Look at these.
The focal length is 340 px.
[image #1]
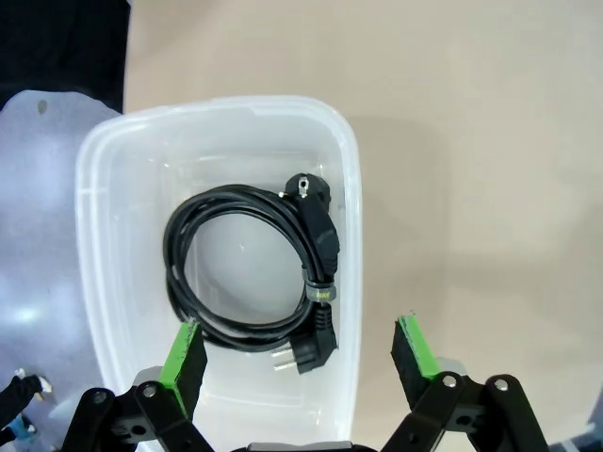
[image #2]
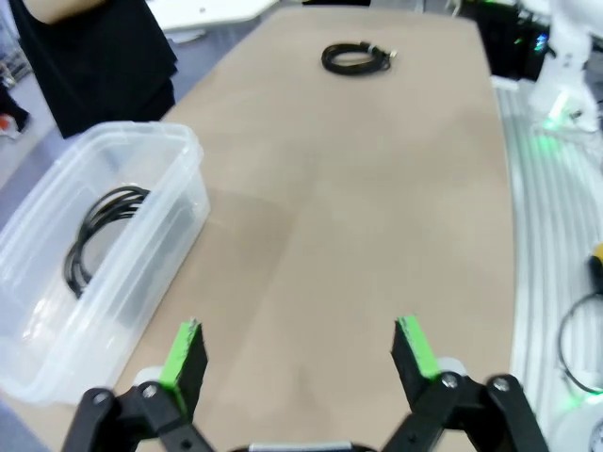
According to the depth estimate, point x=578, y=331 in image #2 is 15.5 inches from the camera.
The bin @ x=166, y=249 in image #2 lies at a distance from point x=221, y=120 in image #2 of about 11.6 inches.
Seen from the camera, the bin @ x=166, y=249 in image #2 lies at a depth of 13.6 inches.
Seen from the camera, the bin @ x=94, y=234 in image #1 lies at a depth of 9.5 inches.
